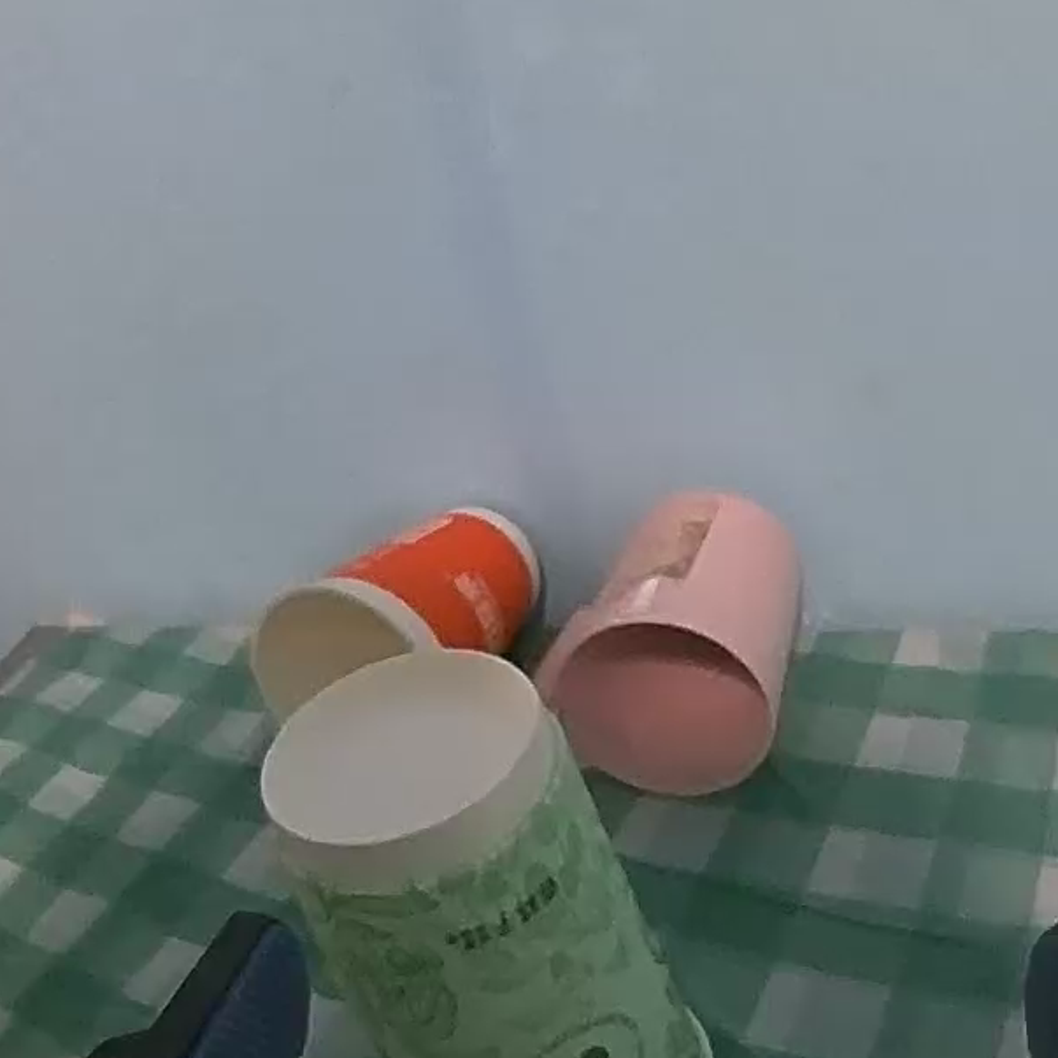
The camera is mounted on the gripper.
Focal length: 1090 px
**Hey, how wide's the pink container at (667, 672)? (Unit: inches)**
~2.8 in

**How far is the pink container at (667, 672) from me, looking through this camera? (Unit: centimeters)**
~37.8 cm

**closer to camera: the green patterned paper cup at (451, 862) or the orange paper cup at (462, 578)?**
the green patterned paper cup

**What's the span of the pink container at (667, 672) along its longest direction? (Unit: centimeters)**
~11.5 cm

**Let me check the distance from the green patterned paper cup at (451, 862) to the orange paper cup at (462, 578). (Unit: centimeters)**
~23.9 cm

